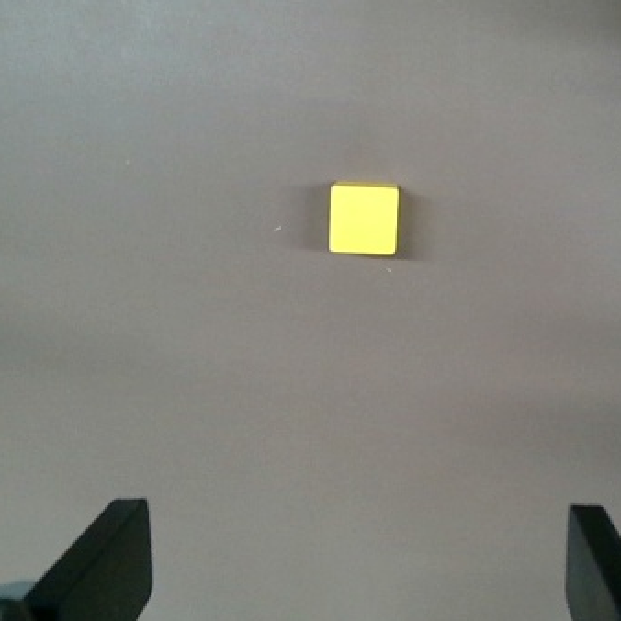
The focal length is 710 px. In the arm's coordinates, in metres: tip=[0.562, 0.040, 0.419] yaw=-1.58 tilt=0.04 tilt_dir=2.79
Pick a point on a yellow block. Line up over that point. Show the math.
Yellow block: at (364, 210)
Spot straight below the gripper: (400, 258)
Error right in the picture ≈ -0.025 m
Error up in the picture ≈ 0.043 m
Picture right, in the arm's axes = (cos(yaw), sin(yaw)) = (cos(-1.58), sin(-1.58)) = (-0.009, -1.000)
Picture up, in the arm's axes = (-sin(yaw), cos(yaw)) = (1.000, -0.009)
Move = error right · picture right + error up · picture up = -0.025 · (-0.009, -1.000) + 0.043 · (1.000, -0.009) = (0.043, 0.025) m
Target = tip + move = (0.562, 0.040) + (0.043, 0.025) = (0.605, 0.065) m
Length of the move = √(0.043² + 0.025²) = 0.050 m
Lined up to begin with (within 0.02 m)? 0.050 ≥ 0.02, so no
